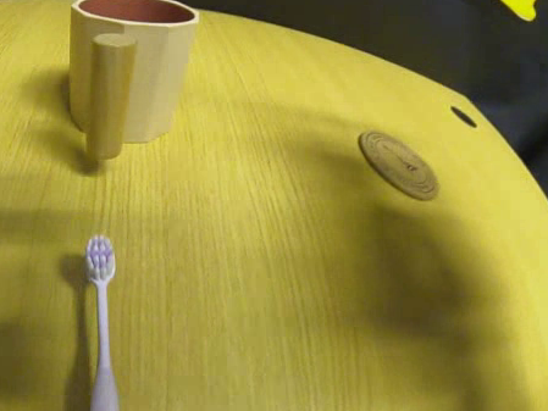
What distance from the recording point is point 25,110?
0.236 m

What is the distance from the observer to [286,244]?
9.35 inches

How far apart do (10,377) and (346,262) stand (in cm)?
20.5

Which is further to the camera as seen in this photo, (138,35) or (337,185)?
(337,185)

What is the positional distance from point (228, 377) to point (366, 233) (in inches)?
6.26

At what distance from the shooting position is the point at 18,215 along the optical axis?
174 millimetres

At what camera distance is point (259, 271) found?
8.44 inches

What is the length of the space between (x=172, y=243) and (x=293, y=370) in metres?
0.099

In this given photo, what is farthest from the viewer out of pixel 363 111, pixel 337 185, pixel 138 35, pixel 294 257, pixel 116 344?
pixel 363 111

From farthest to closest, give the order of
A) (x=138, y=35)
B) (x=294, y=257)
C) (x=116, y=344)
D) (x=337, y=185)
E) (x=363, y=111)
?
(x=363, y=111) > (x=337, y=185) > (x=294, y=257) > (x=138, y=35) > (x=116, y=344)

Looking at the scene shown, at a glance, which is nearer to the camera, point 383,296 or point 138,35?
point 138,35

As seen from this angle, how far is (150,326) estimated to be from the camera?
0.164 m

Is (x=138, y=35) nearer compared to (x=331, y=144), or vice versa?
(x=138, y=35)

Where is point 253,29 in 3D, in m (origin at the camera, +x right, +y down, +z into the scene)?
(-0.002, -0.284, 0.516)

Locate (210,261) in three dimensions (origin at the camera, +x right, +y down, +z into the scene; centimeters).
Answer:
(-3.4, 3.4, 20.4)

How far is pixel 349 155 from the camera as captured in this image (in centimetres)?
34.6

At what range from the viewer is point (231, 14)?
1.778 feet

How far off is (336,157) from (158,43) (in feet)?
0.601

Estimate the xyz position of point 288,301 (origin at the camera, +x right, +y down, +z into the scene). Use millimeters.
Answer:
(10, 58, 209)

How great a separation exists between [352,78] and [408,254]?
31.6 centimetres

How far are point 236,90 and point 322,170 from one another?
118mm

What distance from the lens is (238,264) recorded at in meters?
0.212

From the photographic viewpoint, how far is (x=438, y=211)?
0.356m
